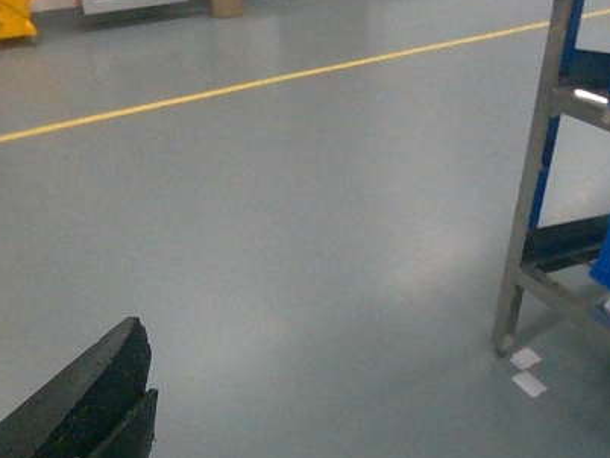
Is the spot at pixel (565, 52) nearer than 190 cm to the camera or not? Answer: Yes
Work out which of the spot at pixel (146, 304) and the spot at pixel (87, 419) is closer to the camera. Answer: The spot at pixel (87, 419)
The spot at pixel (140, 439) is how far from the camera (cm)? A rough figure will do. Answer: Approx. 10 cm
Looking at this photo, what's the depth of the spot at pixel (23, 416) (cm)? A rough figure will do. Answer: Approx. 8 cm
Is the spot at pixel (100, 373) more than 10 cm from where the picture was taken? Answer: No
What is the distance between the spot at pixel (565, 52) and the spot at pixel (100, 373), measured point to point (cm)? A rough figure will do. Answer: Approx. 113 cm
